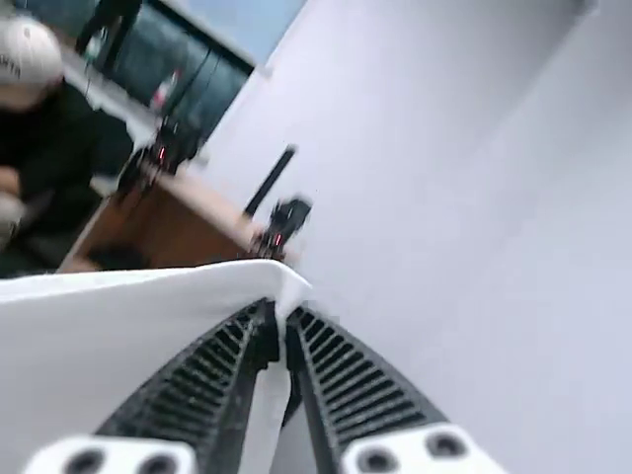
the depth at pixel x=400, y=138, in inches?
about 65.5 in
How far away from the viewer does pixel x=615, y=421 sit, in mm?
about 782 mm
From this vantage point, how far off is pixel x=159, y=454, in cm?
about 7.0 cm
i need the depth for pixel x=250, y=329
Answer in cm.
about 11.1 cm
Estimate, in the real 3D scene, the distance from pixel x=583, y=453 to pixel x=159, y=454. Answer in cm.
about 95.8 cm
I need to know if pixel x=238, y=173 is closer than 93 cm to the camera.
nope
